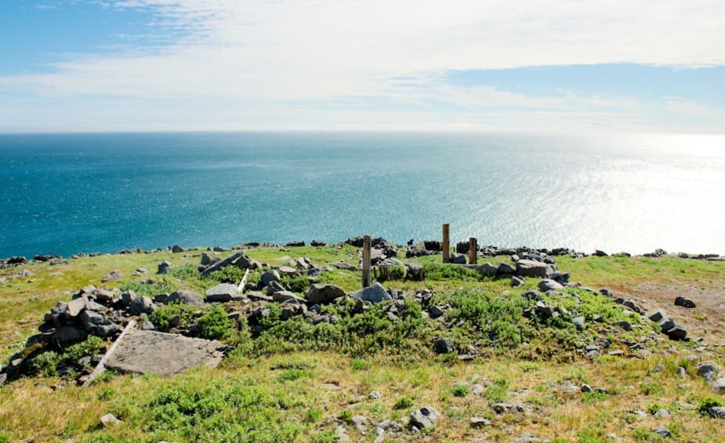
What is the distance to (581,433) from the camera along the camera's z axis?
36.0 feet

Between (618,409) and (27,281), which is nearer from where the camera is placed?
(618,409)

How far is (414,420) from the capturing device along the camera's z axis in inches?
468

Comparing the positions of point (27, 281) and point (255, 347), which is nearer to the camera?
point (255, 347)

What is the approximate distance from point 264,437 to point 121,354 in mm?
8950

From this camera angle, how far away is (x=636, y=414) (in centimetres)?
1188

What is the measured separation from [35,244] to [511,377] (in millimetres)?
88297

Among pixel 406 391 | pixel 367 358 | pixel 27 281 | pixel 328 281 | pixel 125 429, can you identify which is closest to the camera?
pixel 125 429

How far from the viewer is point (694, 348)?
701 inches

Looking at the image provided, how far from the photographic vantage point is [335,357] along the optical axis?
679 inches

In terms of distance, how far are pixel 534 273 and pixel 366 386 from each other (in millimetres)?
16223

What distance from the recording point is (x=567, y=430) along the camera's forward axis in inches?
445

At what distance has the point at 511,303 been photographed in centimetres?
1997

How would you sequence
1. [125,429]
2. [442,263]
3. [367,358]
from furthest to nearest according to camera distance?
[442,263] > [367,358] > [125,429]

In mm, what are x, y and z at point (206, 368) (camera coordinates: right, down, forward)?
(-5687, 5373, 16547)

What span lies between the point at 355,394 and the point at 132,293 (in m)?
13.1

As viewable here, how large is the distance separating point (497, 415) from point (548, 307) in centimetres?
826

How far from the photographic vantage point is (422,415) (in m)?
12.2

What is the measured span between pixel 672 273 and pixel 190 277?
32539 millimetres

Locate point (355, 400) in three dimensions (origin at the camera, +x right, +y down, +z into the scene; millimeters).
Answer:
(-211, 5350, 13586)

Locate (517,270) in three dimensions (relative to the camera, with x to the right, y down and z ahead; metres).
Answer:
(9.36, 2.93, 27.38)

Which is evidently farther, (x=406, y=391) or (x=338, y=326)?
(x=338, y=326)

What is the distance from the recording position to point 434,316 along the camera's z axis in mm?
19688
